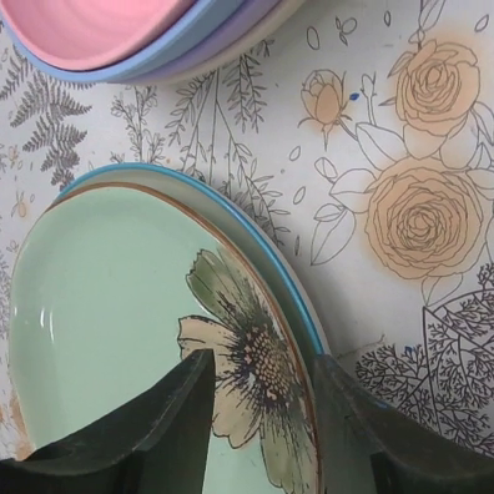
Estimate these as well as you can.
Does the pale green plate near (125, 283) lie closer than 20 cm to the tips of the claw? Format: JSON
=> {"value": true}
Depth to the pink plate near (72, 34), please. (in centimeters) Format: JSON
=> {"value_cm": 17.9}
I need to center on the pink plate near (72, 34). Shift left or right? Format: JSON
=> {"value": "left"}
